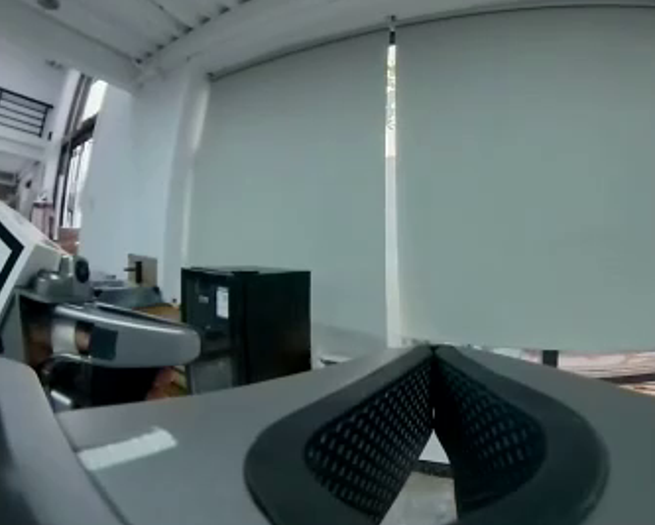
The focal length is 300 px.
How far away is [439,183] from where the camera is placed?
56.12 inches

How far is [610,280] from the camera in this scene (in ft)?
3.176

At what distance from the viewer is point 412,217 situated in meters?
1.525

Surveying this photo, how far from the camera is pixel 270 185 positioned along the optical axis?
2053mm

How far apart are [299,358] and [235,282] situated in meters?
0.484

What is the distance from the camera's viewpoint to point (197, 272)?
1.220 metres

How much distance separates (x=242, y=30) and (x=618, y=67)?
256.1cm

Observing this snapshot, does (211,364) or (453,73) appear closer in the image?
(211,364)

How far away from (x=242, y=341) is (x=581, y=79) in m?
1.961

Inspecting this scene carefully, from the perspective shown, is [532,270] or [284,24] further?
[284,24]

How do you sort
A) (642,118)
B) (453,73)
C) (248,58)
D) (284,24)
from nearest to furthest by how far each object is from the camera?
(642,118), (453,73), (284,24), (248,58)

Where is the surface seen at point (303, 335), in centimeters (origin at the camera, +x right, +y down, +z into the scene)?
(-11.1, 32.5, 140.1)

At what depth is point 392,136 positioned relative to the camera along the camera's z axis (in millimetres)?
1565

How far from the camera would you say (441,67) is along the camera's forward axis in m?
1.375

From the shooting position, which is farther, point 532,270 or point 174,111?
point 174,111

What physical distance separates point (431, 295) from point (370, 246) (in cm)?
43.4

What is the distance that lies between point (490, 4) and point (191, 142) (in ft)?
8.323

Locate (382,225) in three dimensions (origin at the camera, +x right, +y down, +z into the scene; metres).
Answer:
(0.295, -0.202, 1.618)

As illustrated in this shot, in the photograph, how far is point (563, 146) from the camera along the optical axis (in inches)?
41.01

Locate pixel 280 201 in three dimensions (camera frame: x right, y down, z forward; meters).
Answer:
(-0.320, -0.391, 2.008)

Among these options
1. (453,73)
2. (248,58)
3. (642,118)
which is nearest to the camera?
(642,118)

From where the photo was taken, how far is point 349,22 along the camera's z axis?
1627mm

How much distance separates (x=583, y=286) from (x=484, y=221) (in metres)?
0.585
